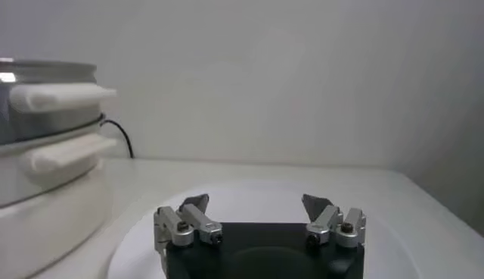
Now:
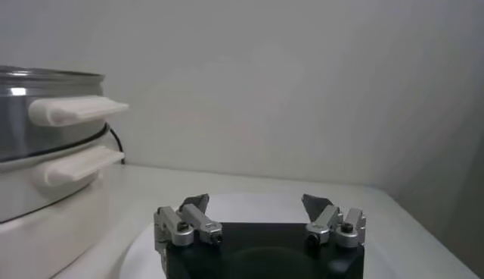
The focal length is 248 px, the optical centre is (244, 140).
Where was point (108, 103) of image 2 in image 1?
[94, 89]
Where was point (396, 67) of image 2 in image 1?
[407, 38]
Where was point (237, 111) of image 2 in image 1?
[239, 97]
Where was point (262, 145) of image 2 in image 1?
[267, 131]
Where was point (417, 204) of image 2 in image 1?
[439, 186]
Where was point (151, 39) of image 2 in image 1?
[149, 30]
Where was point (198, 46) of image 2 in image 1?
[196, 34]
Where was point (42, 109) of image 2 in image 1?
[22, 94]
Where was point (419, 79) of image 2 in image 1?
[434, 49]
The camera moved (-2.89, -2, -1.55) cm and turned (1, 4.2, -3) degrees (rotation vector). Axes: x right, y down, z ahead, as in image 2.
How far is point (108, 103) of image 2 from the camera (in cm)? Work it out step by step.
Same point in image 1: (94, 89)
Lens distortion: small
Corrected for the turn = (94, 89) rotated by (-1, -4.2, 3) degrees = (72, 83)
Disparity in x = 72 − 108 = -36 px
Pixels from centre = 72 − 244 = -172 px
Depth = (focal length × move right − pixels from centre × move ahead) / disparity = (248 × (-2.89) − (-172) × (-1.55)) / (-36) = (-716.72 − 266.6) / (-36) = -983.32 / (-36) = 27.3 cm
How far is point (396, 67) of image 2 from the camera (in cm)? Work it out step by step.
Same point in image 1: (407, 38)
Lens distortion: small
Corrected for the turn = (407, 38) rotated by (-1, -4.2, 3) degrees = (386, 55)
Disparity in y = 55 − 67 = -12 px
Pixels from centre = 55 − 140 = -85 px
Depth = (focal length × move down − pixels from centre × move ahead) / disparity = (248 × (-2) − (-85) × (-1.55)) / (-12) = (-496 − 131.75) / (-12) = -627.75 / (-12) = 52.3 cm
